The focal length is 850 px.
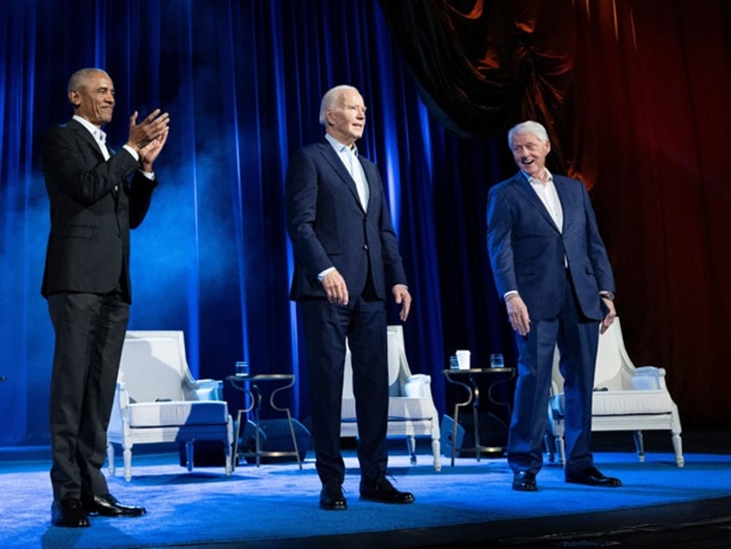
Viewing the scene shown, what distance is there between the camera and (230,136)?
6906 mm

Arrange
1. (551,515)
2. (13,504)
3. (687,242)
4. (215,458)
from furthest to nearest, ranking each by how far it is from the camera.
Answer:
(687,242) > (215,458) > (13,504) > (551,515)

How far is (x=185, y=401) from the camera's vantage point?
455cm

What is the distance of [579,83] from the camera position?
22.2ft

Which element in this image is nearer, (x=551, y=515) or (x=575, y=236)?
(x=551, y=515)

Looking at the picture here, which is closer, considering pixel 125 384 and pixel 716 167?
pixel 125 384

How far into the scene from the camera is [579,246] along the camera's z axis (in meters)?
3.50

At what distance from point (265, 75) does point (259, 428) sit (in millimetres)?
3070

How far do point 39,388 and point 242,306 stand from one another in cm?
163

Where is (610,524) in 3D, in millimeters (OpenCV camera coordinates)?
(679, 691, 2361)

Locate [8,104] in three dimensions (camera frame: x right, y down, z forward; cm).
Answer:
(-274, -131, 654)

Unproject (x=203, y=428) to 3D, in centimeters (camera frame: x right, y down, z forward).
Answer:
(-85, 80, 444)

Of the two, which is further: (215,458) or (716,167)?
(716,167)

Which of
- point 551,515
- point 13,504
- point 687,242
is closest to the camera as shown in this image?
point 551,515

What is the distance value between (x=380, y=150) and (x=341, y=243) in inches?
168

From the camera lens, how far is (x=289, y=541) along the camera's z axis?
2.20 meters

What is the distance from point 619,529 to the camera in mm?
2262

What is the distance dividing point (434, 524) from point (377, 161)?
4.95 m

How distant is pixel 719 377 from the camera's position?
6406 millimetres

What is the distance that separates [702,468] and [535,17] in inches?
151

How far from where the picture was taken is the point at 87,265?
2598 millimetres

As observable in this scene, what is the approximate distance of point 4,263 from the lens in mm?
6445

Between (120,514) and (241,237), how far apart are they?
14.1 ft
